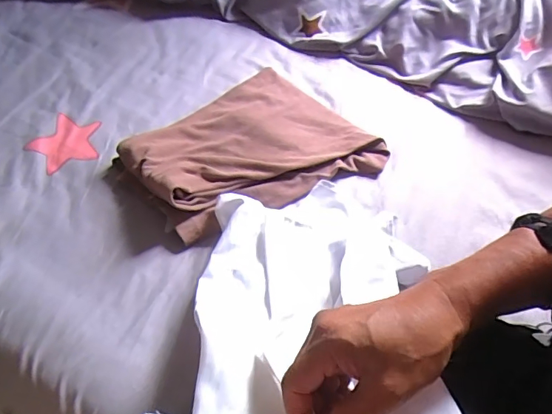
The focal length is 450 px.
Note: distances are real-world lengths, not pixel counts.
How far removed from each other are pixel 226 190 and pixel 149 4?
1.826 feet

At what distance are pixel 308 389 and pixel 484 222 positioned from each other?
15.65 inches

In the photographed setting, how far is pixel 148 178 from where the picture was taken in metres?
0.578

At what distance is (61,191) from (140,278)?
0.189 m

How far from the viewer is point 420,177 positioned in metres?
0.645

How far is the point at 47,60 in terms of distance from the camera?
80.0 cm

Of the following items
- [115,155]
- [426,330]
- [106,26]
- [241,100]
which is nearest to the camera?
[426,330]

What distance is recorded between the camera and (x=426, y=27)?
2.502 ft

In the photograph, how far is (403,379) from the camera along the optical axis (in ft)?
0.948

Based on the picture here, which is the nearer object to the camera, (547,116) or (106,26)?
(547,116)

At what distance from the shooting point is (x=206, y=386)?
1.204ft

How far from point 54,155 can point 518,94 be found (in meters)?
0.692

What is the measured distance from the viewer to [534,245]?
321 millimetres

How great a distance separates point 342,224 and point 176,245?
8.35 inches

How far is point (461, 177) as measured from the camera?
25.54 inches

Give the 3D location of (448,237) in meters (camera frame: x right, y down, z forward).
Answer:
(0.220, 0.039, 0.582)

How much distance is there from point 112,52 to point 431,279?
0.705 metres

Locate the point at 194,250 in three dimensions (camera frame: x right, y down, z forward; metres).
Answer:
(-0.102, 0.055, 0.571)

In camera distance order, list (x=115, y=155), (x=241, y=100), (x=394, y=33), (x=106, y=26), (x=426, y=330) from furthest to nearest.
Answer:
(x=106, y=26)
(x=394, y=33)
(x=241, y=100)
(x=115, y=155)
(x=426, y=330)

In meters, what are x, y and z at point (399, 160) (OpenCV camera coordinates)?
(0.181, -0.068, 0.666)

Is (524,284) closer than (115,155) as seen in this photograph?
Yes

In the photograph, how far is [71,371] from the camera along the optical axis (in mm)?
491

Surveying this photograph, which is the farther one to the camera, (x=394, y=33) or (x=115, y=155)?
(x=394, y=33)
